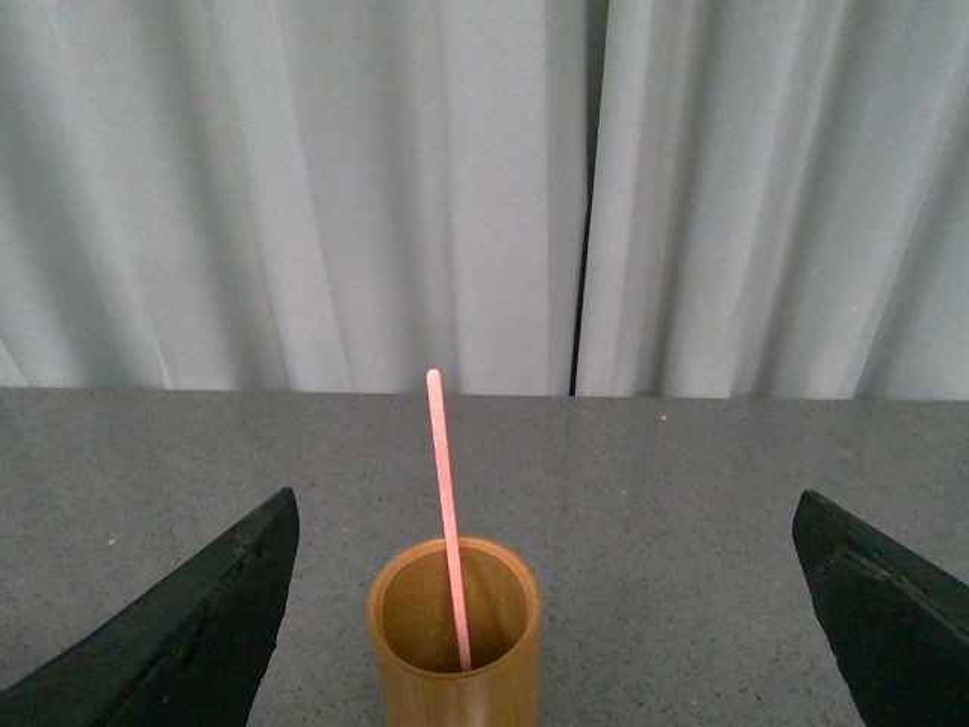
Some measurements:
Q: how much distance between gripper fingers and the cup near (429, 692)
(Unit: metres) Round it. Tell me briefly.
A: 0.19 meters from the fingertips.
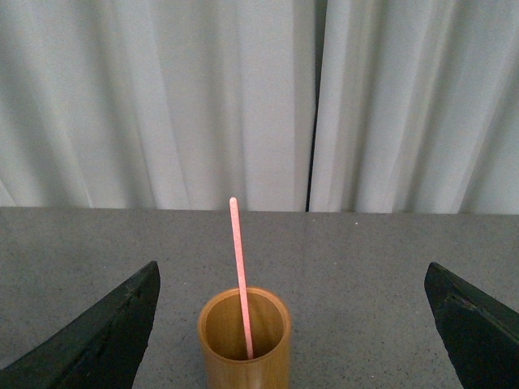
Q: how much distance between gripper fingers and the cup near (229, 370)
(Unit: metres) Round it. Tell me briefly.
A: 0.19 meters from the fingertips.
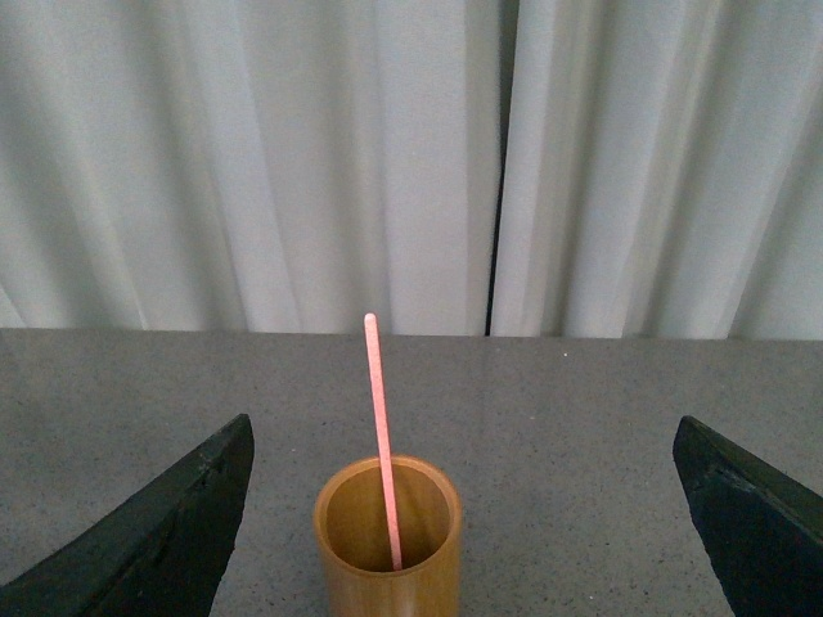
Q: how much distance between gripper fingers and the cup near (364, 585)
(Unit: metres) Round it. Tell me briefly.
A: 0.19 meters from the fingertips.
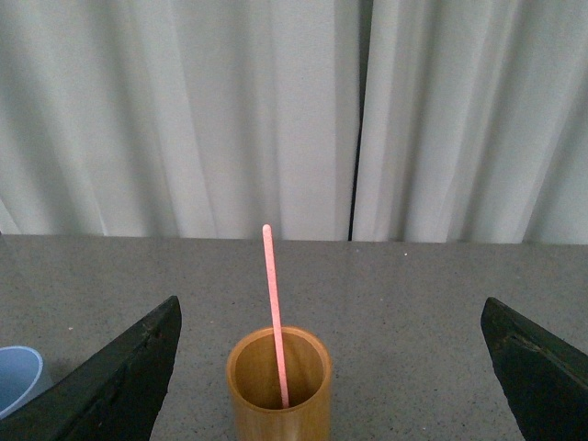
Q: how much distance between gripper fingers and the cup near (262, 420)
(Unit: metres) Round it. Tell me briefly.
A: 0.19 meters from the fingertips.
